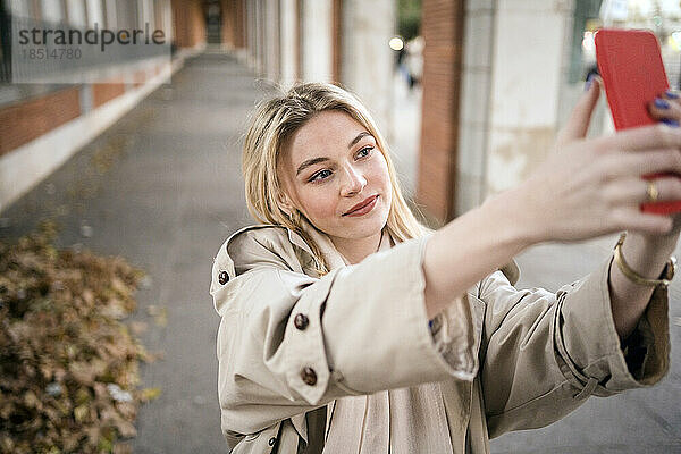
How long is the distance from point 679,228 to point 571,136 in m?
0.26

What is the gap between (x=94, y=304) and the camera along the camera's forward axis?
16.3 ft

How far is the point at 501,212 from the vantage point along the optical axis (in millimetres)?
885

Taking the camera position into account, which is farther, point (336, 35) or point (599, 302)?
point (336, 35)

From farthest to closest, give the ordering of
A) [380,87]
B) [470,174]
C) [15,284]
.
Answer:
[380,87]
[470,174]
[15,284]

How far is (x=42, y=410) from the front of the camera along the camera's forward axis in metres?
3.56

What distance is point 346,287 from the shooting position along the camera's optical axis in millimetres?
1011

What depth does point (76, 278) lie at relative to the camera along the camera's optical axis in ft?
17.5

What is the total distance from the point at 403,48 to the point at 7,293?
21415mm

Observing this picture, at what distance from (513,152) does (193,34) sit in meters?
59.0

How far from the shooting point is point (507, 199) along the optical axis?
2.90 ft

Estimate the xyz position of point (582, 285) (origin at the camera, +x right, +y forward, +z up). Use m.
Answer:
(0.47, 1.32, -0.11)

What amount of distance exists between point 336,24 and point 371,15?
56.7 inches

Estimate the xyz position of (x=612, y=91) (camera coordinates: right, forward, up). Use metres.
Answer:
(0.38, 0.94, 0.19)

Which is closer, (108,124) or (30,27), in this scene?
(30,27)

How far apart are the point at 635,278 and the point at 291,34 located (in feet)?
69.8

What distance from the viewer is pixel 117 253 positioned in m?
6.24

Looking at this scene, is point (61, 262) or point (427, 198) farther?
point (427, 198)

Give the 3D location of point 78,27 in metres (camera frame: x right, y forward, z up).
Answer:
(-5.00, 12.95, 3.80)

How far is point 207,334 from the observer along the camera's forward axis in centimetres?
466

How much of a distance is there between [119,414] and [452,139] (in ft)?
13.9

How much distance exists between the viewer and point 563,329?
1.35m

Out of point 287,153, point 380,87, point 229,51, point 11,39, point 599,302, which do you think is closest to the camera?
point 599,302
